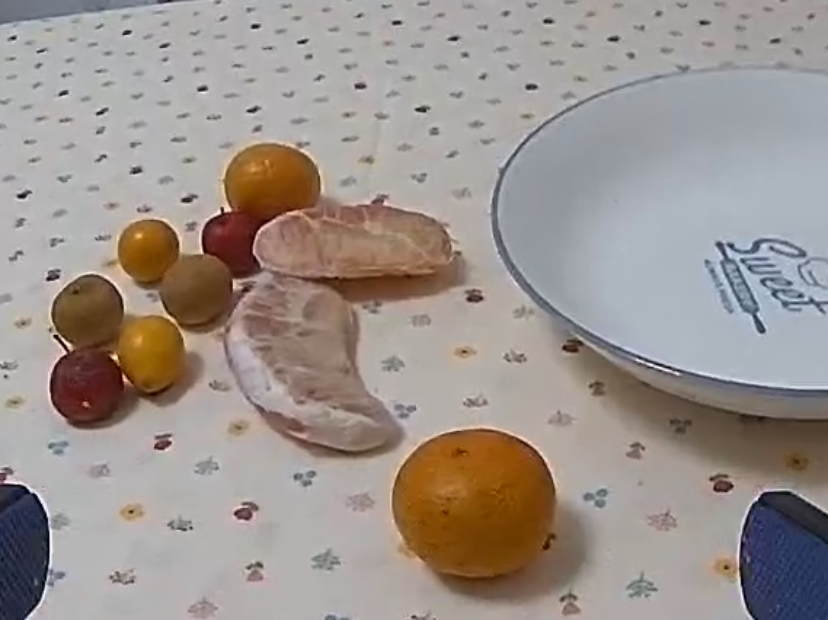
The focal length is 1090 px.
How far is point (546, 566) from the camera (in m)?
0.287
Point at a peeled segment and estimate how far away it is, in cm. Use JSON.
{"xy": [287, 329], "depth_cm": 36.4}
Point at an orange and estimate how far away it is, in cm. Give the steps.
Position in the image: (473, 499)
Opposite edges: (392, 503), (555, 503)
Size in pixels = 555 - 392 = 163 px
True size ≈ 4.2 cm
Distance from the camera = focal length · true size / size in pixels = 1090 · 4.2 / 163 = 28.1 cm
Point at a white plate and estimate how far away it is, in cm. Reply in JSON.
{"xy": [773, 243], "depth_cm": 39.0}
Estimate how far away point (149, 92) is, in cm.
58.2
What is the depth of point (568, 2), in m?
0.622
